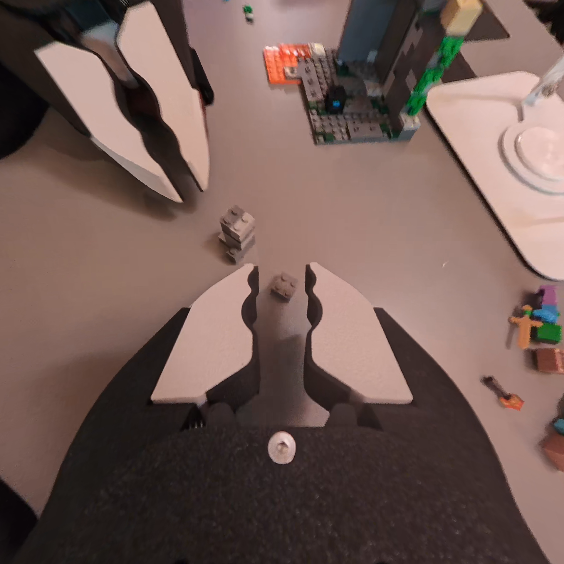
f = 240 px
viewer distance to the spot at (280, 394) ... 156 millimetres.
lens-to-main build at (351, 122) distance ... 227 millimetres.
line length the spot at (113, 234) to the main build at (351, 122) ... 232 millimetres.
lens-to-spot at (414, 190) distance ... 217 millimetres.
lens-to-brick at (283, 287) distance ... 169 millimetres.
